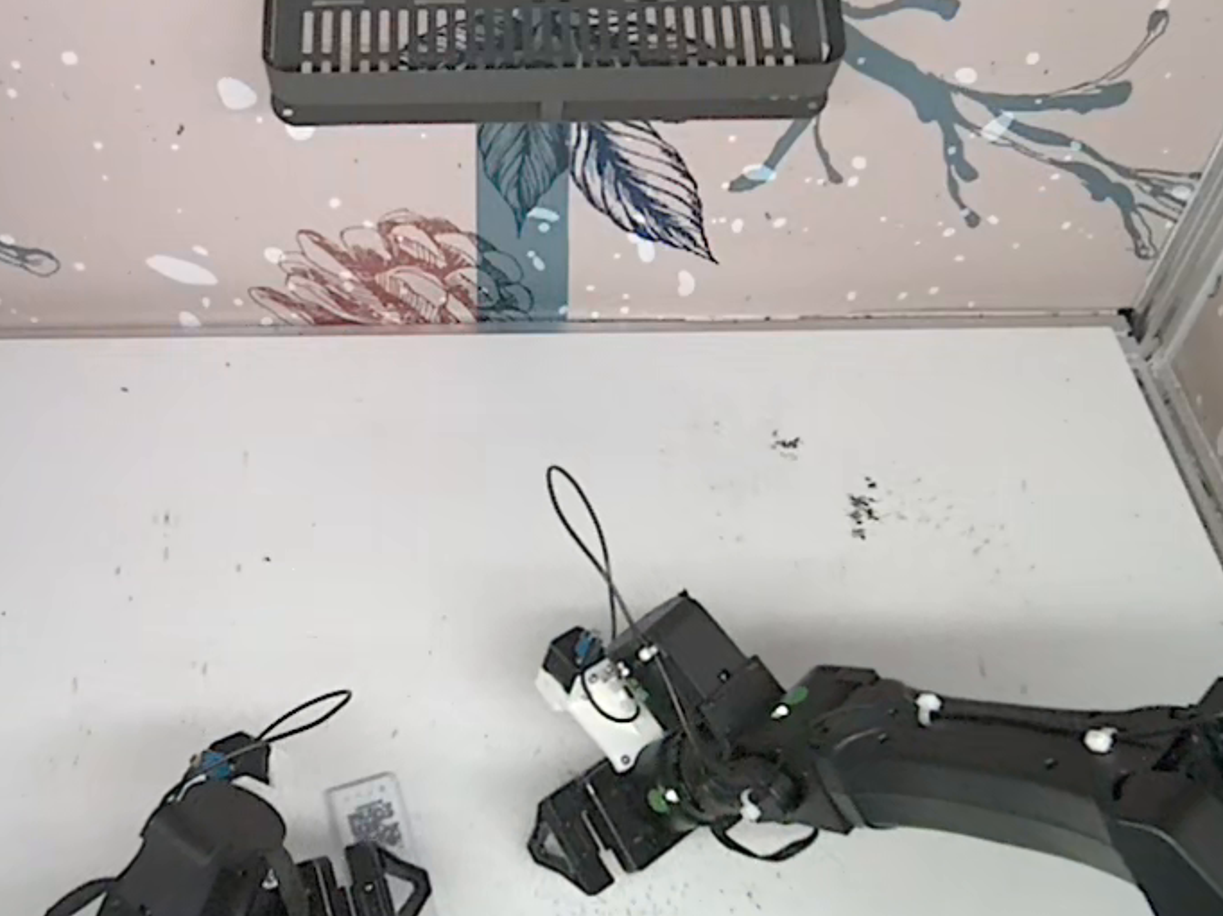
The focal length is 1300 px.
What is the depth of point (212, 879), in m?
0.641
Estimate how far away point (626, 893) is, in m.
0.894
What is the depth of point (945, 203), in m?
1.196
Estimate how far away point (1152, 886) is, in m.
0.488
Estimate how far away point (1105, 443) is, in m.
1.161
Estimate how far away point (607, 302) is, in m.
1.277
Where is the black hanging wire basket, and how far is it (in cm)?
(357, 22), 97.9 cm
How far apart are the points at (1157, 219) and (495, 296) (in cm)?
61.8
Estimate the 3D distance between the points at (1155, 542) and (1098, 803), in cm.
67.2
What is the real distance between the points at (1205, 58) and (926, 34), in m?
0.231
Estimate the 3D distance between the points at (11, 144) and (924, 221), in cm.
83.0
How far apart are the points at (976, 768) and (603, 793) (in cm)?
28.4
